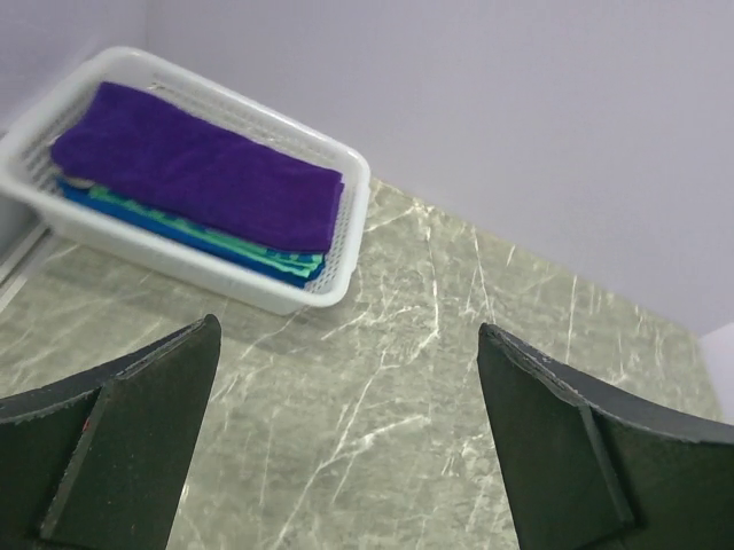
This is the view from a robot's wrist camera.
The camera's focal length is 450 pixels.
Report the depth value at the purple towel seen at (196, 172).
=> 49.1 centimetres.
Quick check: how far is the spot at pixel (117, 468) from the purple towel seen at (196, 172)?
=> 45.0 centimetres.
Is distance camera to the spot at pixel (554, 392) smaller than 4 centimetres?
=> No.
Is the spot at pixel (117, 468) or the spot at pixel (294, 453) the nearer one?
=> The spot at pixel (117, 468).
